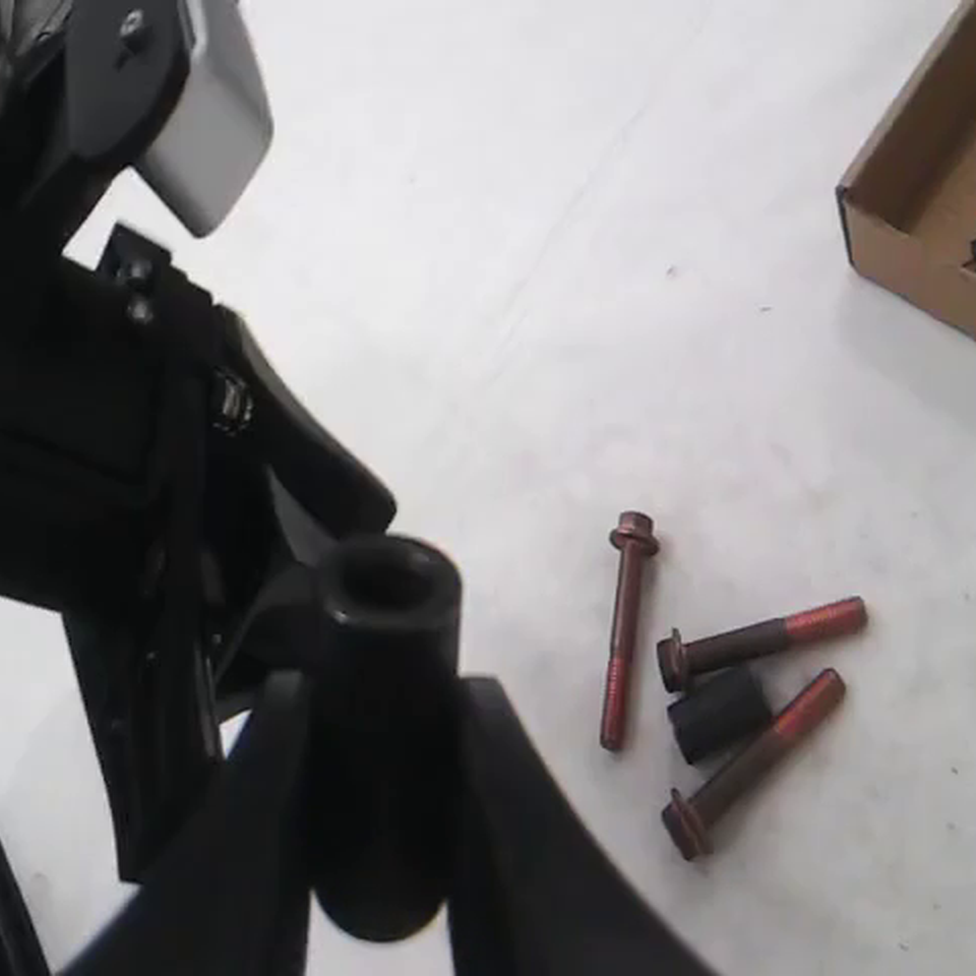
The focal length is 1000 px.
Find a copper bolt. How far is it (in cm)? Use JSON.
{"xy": [635, 539], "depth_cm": 38.1}
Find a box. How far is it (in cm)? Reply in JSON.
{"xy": [946, 171], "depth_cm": 38.6}
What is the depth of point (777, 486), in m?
0.37
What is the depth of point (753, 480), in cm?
38.0
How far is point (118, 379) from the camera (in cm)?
21.1
